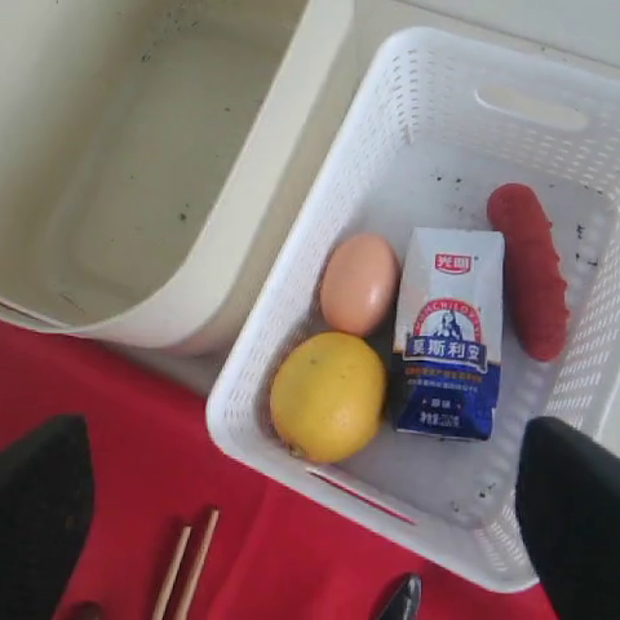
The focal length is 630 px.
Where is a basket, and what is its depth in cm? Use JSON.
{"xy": [456, 116], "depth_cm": 34.5}
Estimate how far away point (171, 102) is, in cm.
40.8
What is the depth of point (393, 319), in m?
0.333
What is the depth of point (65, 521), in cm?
9.4
